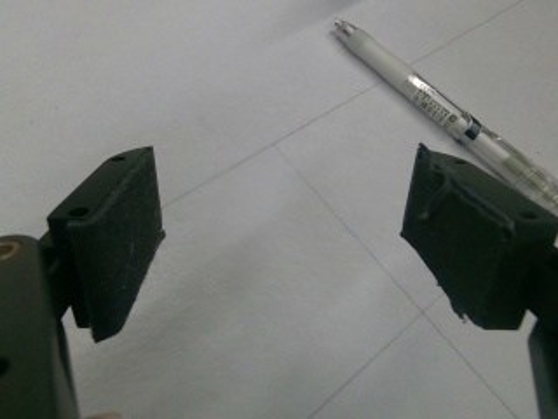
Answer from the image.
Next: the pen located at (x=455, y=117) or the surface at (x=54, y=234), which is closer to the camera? The surface at (x=54, y=234) is nearer the lens.
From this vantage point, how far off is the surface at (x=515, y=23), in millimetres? Estimated at 231 millimetres.
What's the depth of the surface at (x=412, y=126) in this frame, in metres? About 0.186 metres.
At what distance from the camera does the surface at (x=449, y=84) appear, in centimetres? That's 20.1 centimetres.
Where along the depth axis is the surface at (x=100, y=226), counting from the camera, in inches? Approximately 2.9 inches.
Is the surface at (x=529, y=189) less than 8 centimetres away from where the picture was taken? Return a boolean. False
